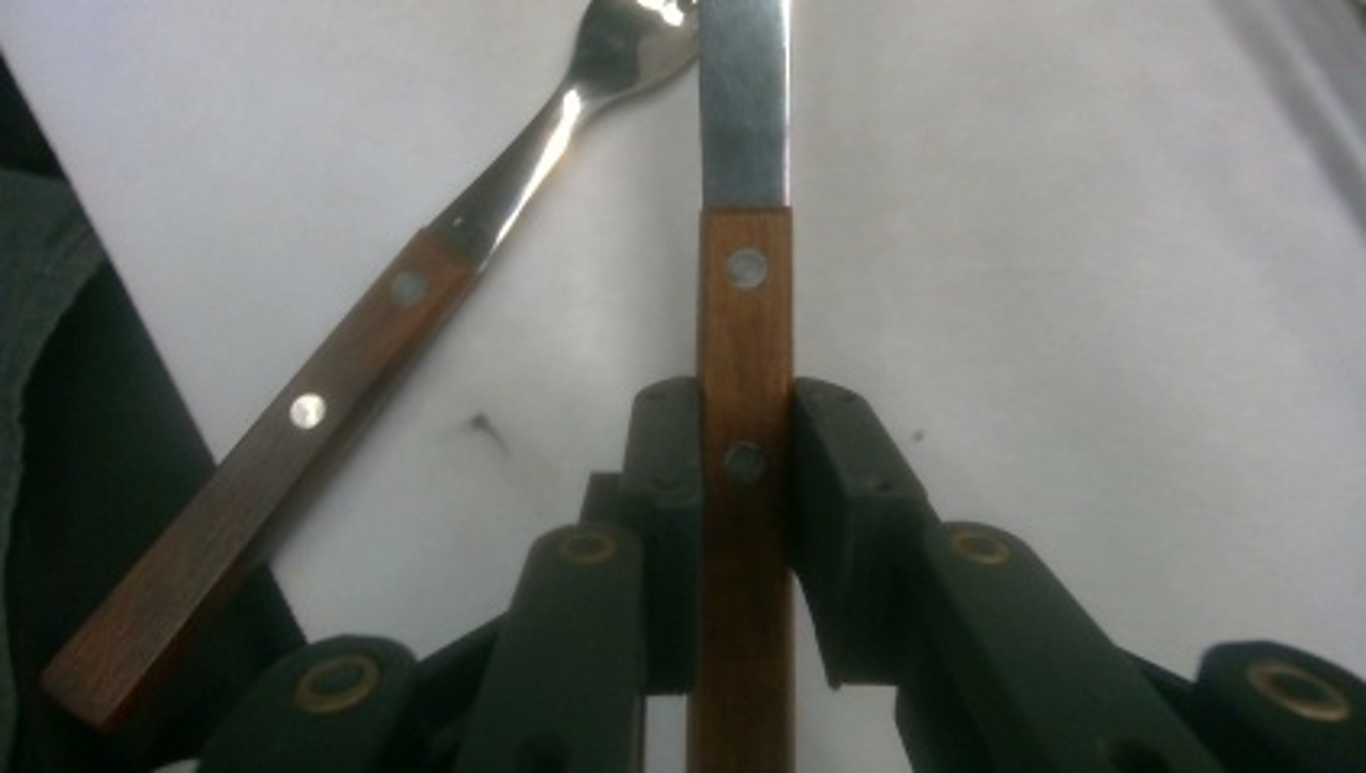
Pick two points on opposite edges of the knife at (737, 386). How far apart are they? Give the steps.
Real size ~ 1.1 cm
Edge pixels: (700, 386), (790, 386)
Apparent size = 790 - 700 = 90 px
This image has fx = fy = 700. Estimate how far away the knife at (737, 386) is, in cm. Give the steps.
Distance from the camera = focal length * real size / apparent size = 700 * 1.1 / 90 = 8.6 cm
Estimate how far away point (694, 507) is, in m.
0.07
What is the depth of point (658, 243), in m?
0.14
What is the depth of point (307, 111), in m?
0.14
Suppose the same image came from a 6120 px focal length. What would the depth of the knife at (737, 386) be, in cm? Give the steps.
Distance from the camera = focal length * real size / apparent size = 6120 * 1.1 / 90 = 74.8 cm
